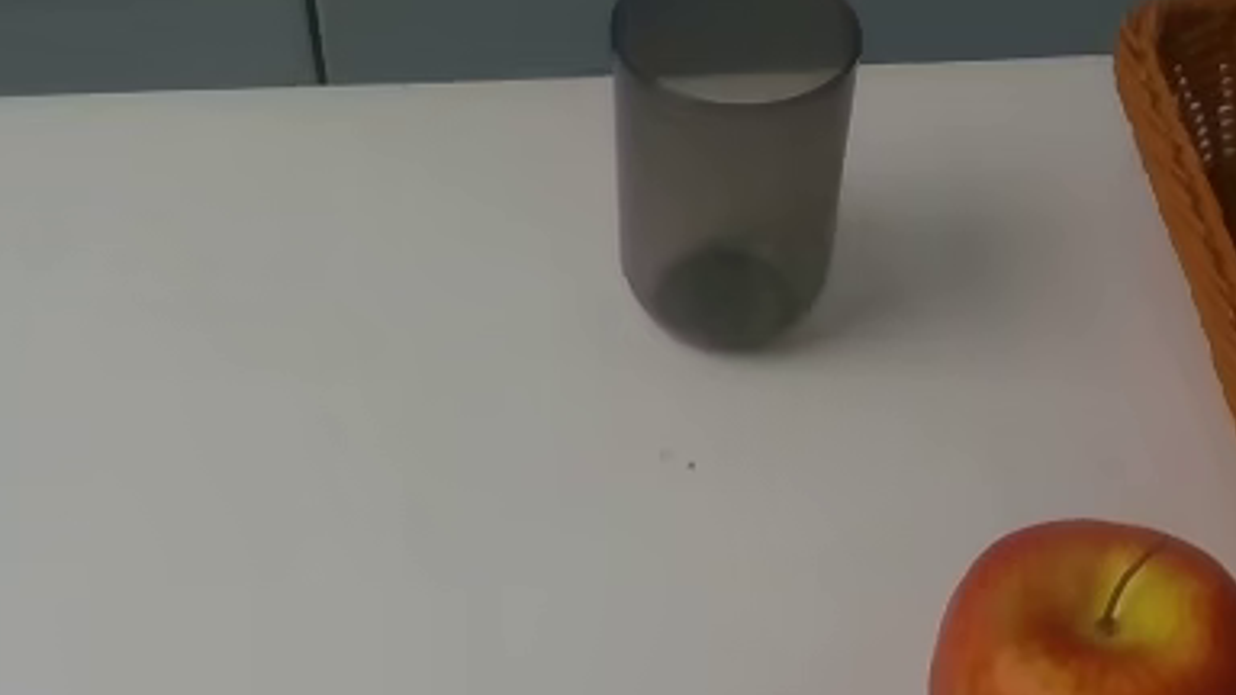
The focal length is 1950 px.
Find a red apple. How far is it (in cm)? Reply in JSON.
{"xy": [1099, 670], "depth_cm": 43.5}
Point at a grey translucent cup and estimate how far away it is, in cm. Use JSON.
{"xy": [732, 49], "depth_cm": 55.8}
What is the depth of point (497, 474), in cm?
55.8
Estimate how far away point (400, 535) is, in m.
0.540
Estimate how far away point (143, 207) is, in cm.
62.2
